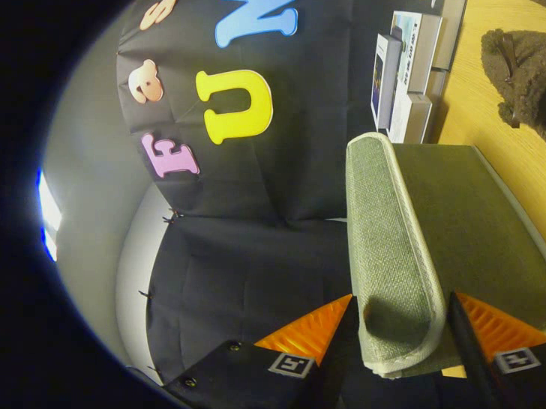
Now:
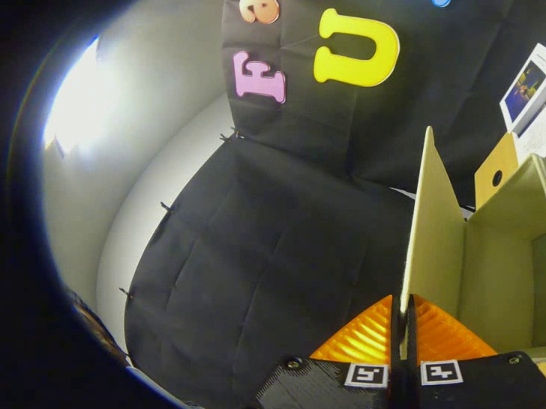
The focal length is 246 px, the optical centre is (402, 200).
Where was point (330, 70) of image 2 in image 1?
[222, 130]
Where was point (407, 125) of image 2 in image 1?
[310, 157]
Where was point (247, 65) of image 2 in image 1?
[155, 146]
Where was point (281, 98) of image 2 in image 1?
[195, 169]
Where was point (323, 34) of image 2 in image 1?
[203, 97]
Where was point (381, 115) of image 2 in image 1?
[282, 156]
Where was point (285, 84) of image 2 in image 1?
[192, 155]
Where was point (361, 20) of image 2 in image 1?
[228, 74]
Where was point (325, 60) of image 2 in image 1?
[214, 122]
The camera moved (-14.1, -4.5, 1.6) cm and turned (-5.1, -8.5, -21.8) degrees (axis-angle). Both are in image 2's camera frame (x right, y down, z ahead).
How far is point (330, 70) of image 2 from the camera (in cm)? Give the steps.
In image 1: (222, 130)
Lens distortion: too large to triangulate
Estimated depth ≈ 75.7 cm
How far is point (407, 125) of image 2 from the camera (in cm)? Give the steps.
In image 1: (310, 157)
Lens distortion: too large to triangulate
Estimated depth ≈ 90.5 cm
